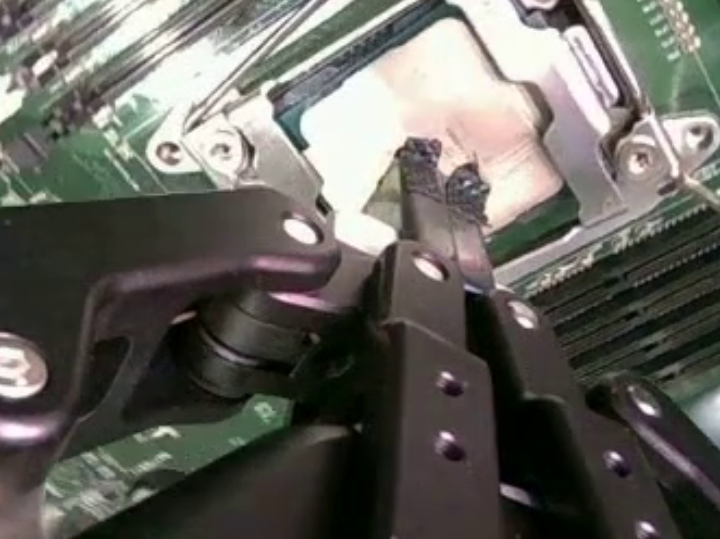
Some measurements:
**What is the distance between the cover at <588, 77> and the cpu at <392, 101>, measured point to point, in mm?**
37

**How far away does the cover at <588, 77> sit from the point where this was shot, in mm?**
162

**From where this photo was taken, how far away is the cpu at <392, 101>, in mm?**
167

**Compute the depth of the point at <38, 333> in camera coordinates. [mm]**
75

